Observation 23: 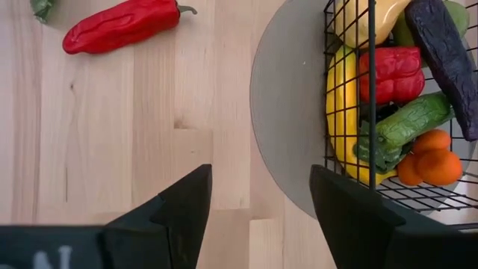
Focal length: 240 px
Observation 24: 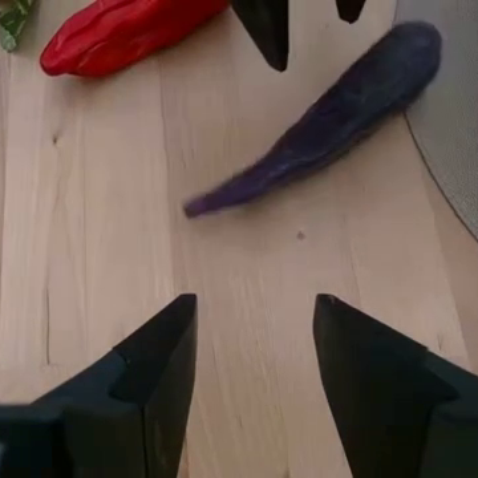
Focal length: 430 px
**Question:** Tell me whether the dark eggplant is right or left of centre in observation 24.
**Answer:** right

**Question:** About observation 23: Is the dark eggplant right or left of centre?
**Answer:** right

